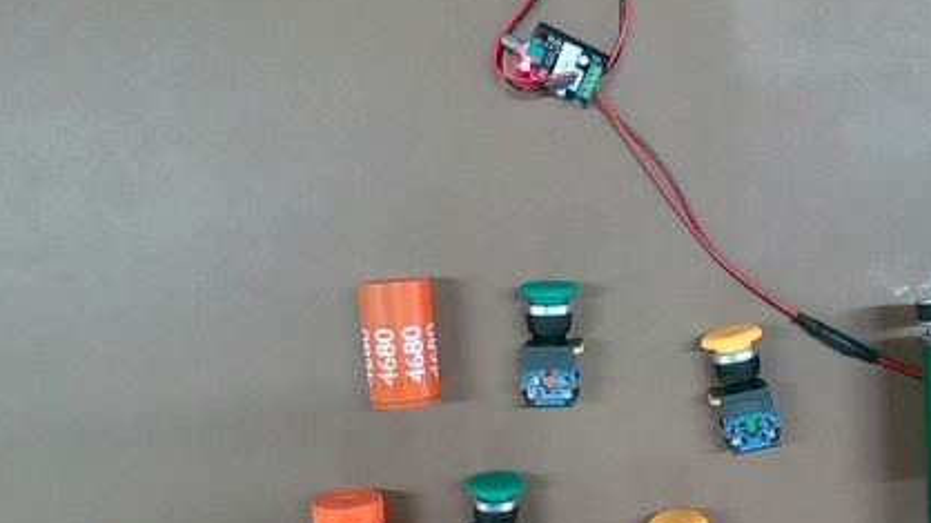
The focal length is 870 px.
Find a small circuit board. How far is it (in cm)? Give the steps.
Location: (555, 58)
Endpoints: (524, 46), (597, 83)
Size in pixels = √((597 - 524)² + (83 - 46)²) = 82 px
Actual size ≈ 5.0 cm
Distance from the camera = focal length × actual size / size in pixels = 870 × 5.0 / 82 = 53.0 cm
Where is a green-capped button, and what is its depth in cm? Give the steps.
Location: (491, 488)
Endpoints: (466, 488), (522, 488)
Size in pixels = 522 - 466 = 56 px
Actual size ≈ 3.6 cm
Distance from the camera = focal length × actual size / size in pixels = 870 × 3.6 / 56 = 55.9 cm
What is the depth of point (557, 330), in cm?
54.5
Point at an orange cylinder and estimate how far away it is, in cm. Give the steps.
Location: (397, 308)
Endpoints: (393, 278), (405, 407)
Size in pixels = √((405 - 393)² + (407 - 278)²) = 130 px
Actual size ≈ 8.1 cm
Distance from the camera = focal length × actual size / size in pixels = 870 × 8.1 / 130 = 54.2 cm
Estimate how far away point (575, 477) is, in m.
0.589
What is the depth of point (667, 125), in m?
0.542
